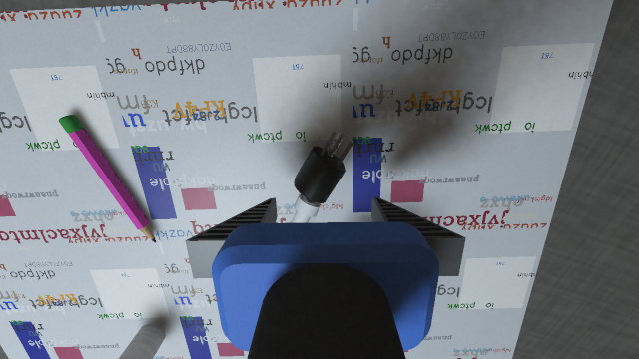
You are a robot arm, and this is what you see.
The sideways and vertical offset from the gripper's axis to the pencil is 158 mm left and 15 mm up.
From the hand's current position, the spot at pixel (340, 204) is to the right.
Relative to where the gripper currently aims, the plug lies 1 mm left and 26 mm up.
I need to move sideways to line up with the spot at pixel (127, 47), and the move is 128 mm left.
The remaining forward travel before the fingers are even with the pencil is 24 mm.
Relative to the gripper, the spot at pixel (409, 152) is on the right.
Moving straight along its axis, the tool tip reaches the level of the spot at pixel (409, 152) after 33 mm.
